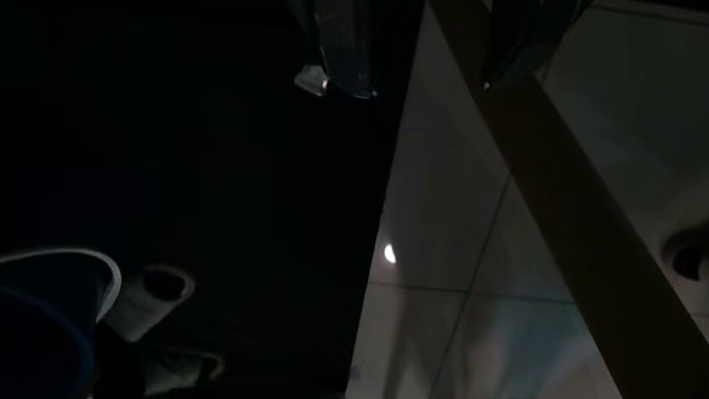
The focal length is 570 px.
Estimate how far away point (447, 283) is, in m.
1.041
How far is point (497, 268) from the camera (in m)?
1.023
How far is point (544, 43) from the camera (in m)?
0.093
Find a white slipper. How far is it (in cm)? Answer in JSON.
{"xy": [150, 293], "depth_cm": 100.3}
